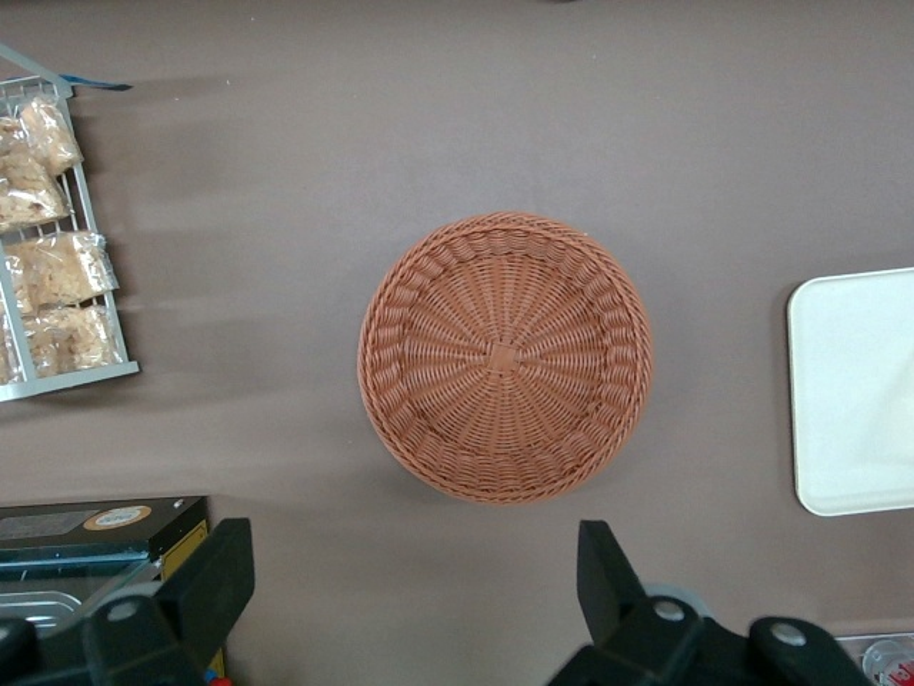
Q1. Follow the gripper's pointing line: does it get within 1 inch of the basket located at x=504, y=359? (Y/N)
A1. N

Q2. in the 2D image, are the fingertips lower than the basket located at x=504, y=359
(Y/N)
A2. Y.

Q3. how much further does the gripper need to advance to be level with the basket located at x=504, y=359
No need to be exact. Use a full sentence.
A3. Along where the gripper points, the separation between its tips and the basket located at x=504, y=359 is 17 inches.

